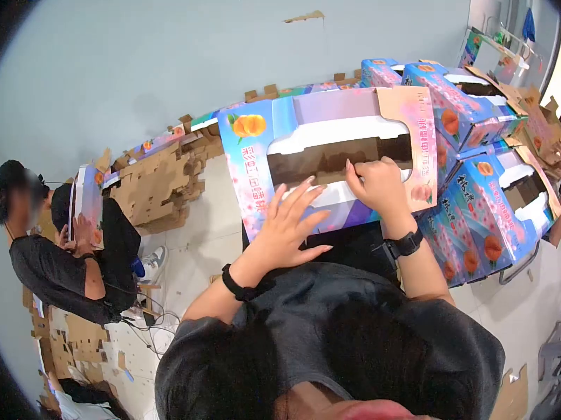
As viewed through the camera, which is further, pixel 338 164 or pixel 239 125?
pixel 338 164

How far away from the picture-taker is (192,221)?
1.217 metres

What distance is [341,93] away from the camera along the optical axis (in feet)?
1.004

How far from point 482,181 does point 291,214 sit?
0.407m

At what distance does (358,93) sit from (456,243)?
1.460 feet

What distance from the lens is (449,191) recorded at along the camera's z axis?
40.9cm

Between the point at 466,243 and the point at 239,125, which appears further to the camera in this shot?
the point at 466,243

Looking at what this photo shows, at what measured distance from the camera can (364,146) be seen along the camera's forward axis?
42.4 centimetres

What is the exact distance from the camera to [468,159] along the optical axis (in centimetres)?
32.1

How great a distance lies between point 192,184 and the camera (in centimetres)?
130.6

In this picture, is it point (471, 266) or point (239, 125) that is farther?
point (471, 266)

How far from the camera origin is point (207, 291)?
360mm

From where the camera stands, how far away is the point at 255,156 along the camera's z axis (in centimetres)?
34.0

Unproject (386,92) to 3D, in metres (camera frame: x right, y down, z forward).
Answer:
(0.177, -0.201, 0.292)

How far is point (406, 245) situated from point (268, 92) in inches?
51.18

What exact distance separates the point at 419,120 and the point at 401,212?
0.591 feet

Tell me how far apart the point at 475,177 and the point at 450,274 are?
0.953 feet

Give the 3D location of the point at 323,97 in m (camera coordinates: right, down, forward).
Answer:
(0.068, -0.183, 0.311)

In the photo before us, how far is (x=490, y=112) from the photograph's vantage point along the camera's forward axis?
250 millimetres

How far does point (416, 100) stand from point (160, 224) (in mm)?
1382

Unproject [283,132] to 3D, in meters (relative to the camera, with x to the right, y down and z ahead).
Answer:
(0.004, -0.122, 0.323)
